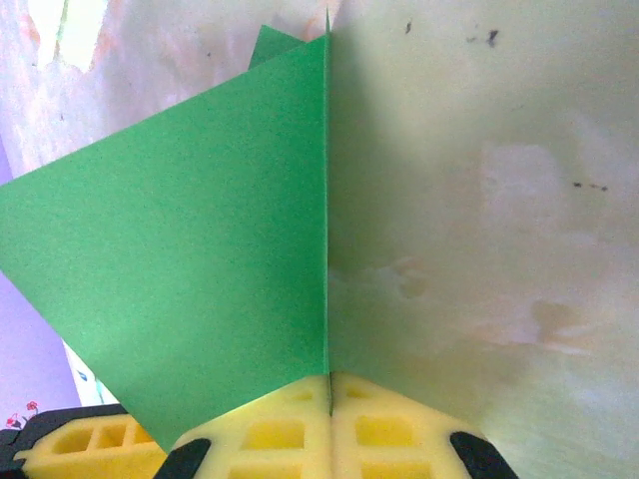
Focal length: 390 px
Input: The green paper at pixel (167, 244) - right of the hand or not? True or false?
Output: false
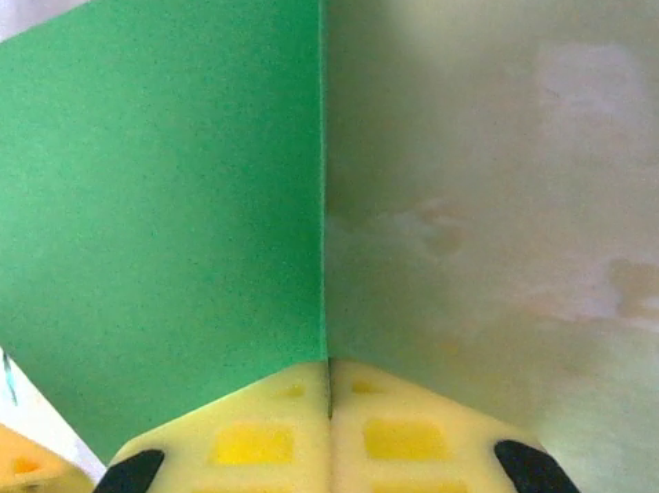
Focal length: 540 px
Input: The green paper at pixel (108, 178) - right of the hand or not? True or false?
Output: false
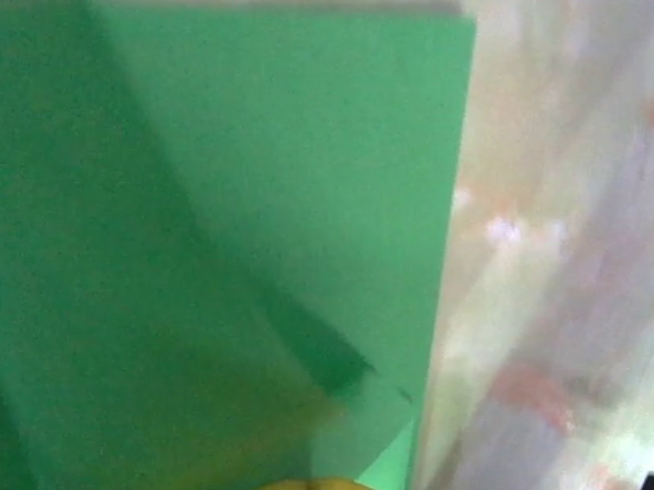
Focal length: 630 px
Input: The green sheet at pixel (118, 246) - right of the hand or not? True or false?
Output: false
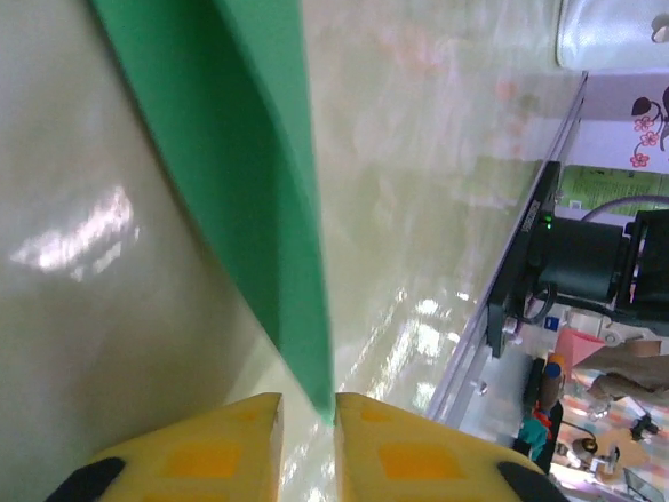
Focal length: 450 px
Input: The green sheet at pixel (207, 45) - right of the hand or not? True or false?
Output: false
